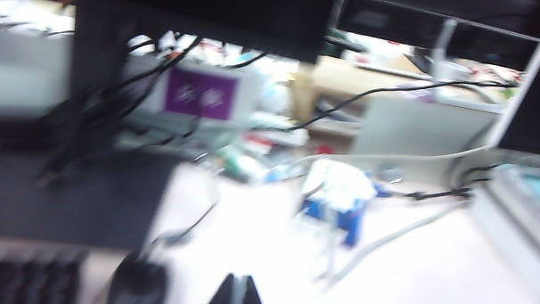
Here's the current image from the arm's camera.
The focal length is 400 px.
the black mouse seen at [139, 283] side-to-side offset - Left 13.6 centimeters.
axial distance tip to the black mouse seen at [139, 283] - 21.7 centimeters.
